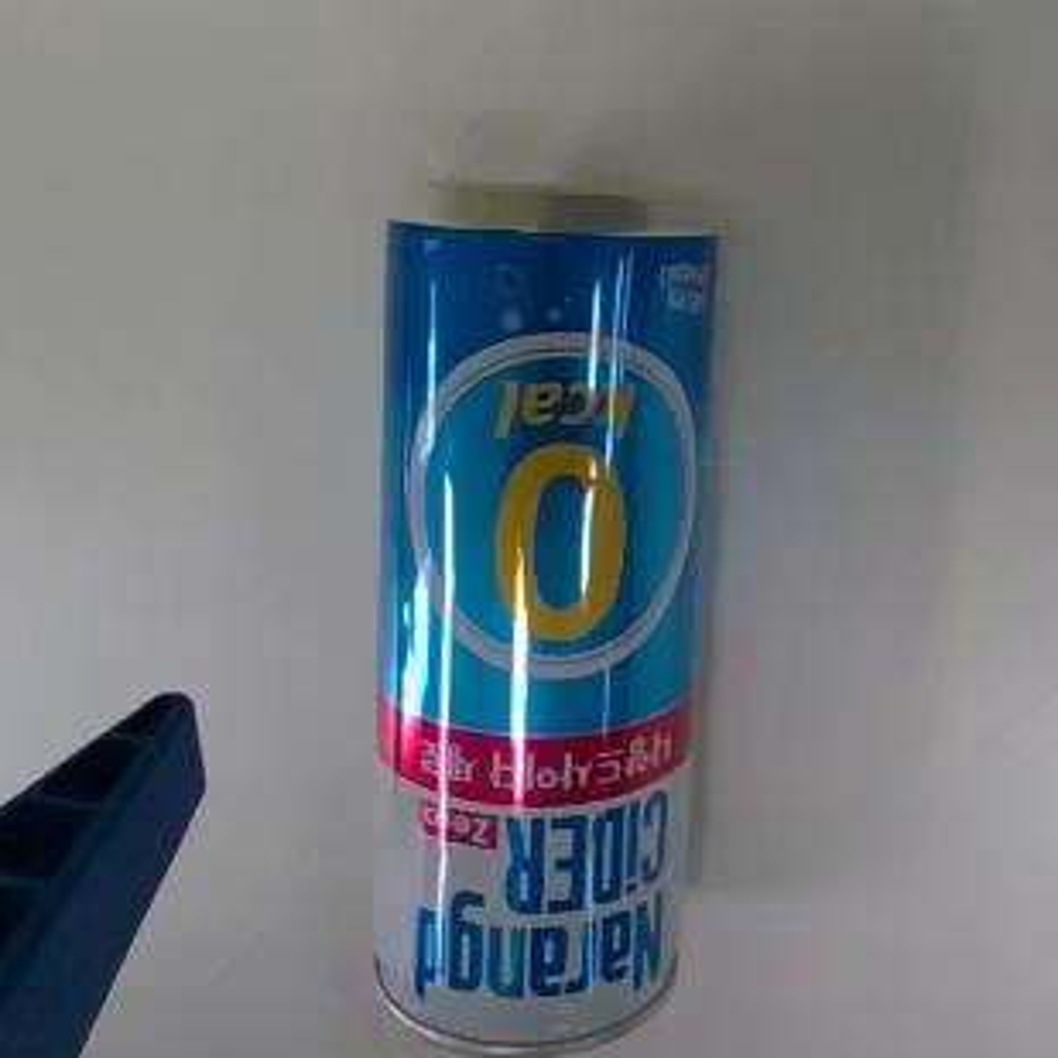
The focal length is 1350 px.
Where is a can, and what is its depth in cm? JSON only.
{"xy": [546, 409], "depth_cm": 19.4}
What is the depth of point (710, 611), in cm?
24.2
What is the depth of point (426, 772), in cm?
20.4
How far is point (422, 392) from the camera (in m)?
0.198
